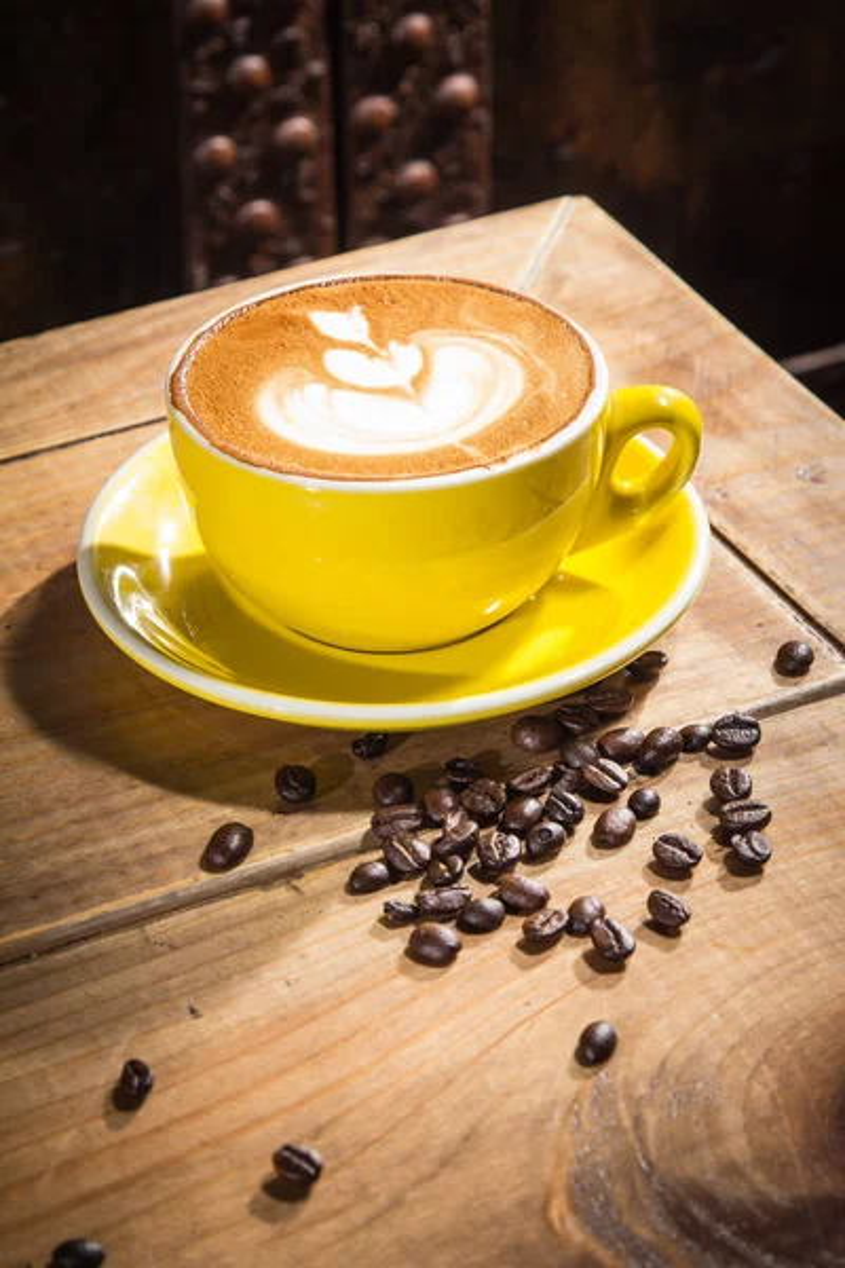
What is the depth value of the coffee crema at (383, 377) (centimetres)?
54.0

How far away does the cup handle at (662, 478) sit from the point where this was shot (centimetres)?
54.8

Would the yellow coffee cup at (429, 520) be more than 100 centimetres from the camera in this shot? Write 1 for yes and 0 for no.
0

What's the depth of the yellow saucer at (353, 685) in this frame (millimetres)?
528

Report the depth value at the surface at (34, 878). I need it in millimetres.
490

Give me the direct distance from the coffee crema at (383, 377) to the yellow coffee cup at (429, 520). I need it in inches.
2.1

